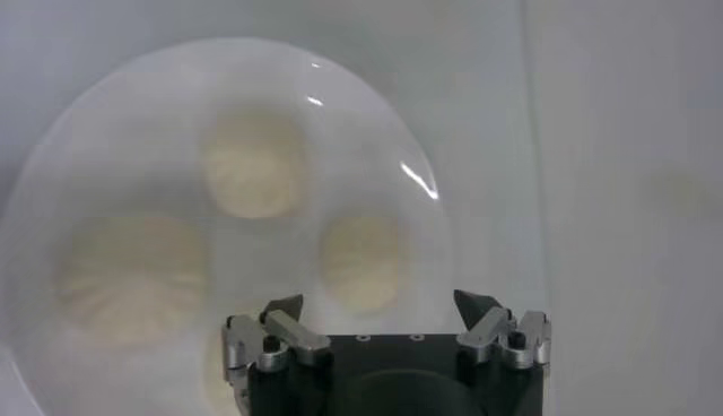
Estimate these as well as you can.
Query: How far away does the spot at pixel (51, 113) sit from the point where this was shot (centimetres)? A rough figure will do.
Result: 23 cm.
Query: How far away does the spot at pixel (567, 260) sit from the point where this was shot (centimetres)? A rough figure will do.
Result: 45 cm.
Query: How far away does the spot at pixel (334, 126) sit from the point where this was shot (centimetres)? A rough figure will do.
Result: 31 cm.
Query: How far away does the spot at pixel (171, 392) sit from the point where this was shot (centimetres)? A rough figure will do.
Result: 24 cm.
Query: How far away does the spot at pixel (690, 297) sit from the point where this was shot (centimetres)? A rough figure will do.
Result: 40 cm.
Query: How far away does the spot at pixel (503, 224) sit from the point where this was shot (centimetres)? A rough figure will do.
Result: 42 cm.
